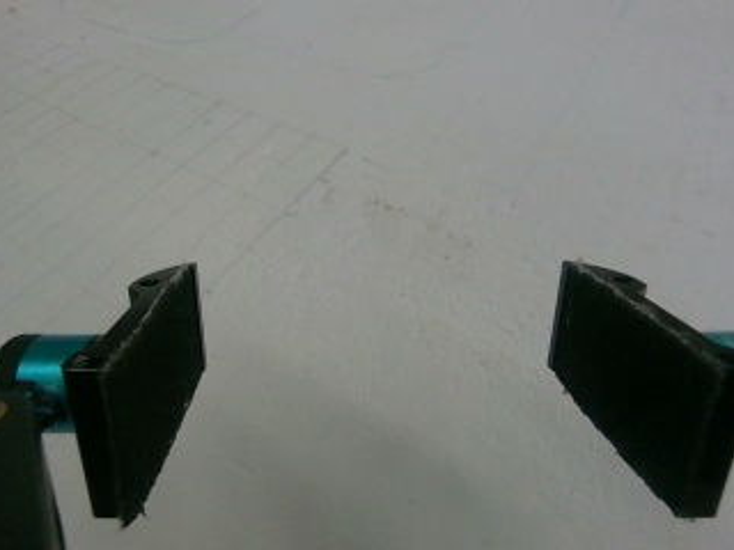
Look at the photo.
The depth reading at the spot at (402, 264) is 0.186 metres.
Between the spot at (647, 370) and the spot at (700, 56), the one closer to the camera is the spot at (647, 370).
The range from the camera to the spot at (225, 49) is 0.289 metres.
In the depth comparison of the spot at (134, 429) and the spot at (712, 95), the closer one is the spot at (134, 429).
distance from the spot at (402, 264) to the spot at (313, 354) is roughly 0.049 metres
